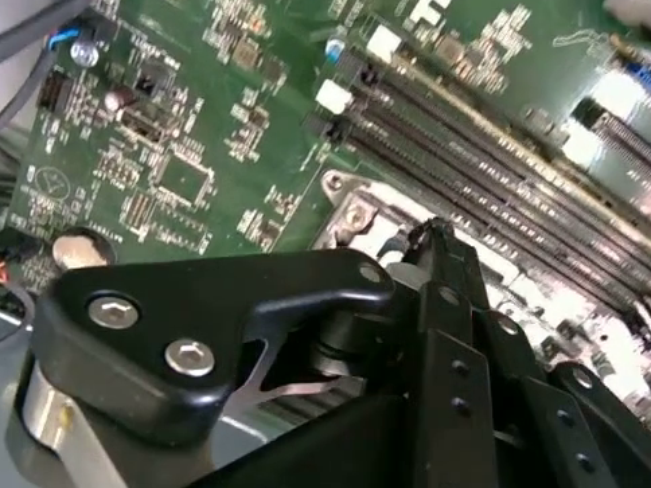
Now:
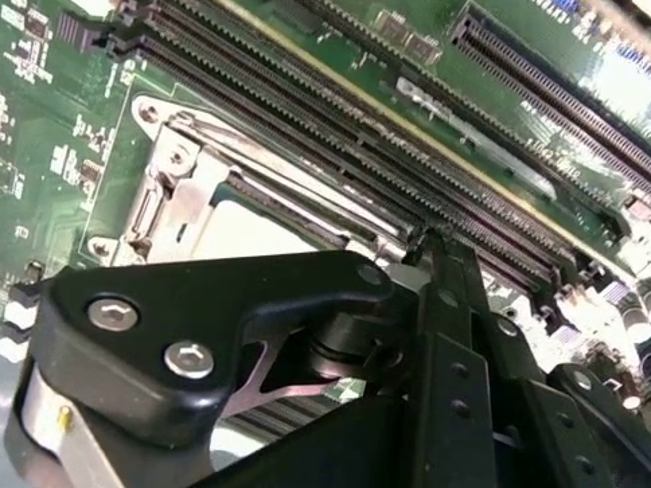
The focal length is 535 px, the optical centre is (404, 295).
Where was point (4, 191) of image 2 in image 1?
[190, 249]
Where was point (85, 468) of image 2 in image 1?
on the gripper
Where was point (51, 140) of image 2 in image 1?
[244, 205]
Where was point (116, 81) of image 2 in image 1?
[311, 159]
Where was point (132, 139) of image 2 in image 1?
[314, 203]
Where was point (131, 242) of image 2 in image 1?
hidden
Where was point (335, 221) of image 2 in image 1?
hidden
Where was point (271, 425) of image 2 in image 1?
hidden
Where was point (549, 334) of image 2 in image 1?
[647, 349]
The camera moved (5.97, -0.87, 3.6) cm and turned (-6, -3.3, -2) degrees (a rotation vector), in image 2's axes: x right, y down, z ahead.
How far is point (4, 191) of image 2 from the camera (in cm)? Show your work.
In image 1: (190, 249)
Lens distortion: small
With the camera's turn undone = (190, 249) rotated by (6, 3.3, 2) degrees = (225, 186)
Shift in x = 225 - 4 = 221 px
Pixels from centre = 225 - 404 = -179 px
Depth = (focal length * move right - pixels from centre * move ahead) / shift = (535 * 5.97 - (-179) * 3.6) / 221 = (3193.95 - (-644.4)) / 221 = 3838.35 / 221 = 17.4 cm
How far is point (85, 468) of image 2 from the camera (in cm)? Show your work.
In image 1: it moves with the camera, so can't triangulate
Depth by eye: about 7.0 cm
